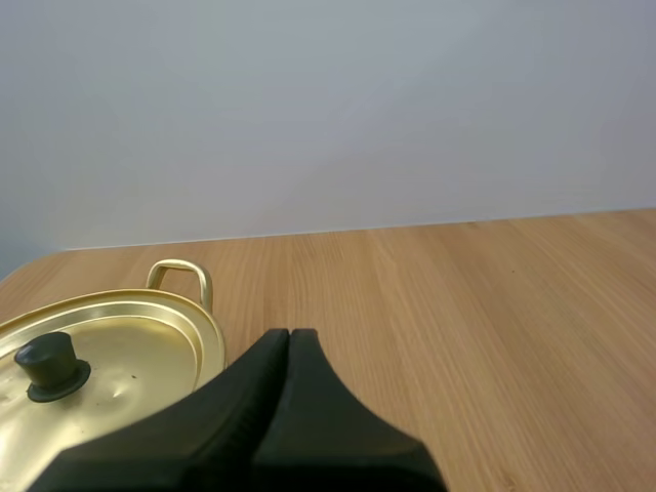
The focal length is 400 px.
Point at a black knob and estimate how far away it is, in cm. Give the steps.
Location: (51, 363)
Endpoints: (37, 337), (65, 395)
Apparent size = √((65 - 37)² + (395 - 337)²) = 64 px
Physical size ≈ 3.3 cm
Depth = focal length × physical size / apparent size = 400 × 3.3 / 64 = 20.6 cm
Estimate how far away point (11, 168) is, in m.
0.448
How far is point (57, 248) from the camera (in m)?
0.503
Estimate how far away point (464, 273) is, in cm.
40.7
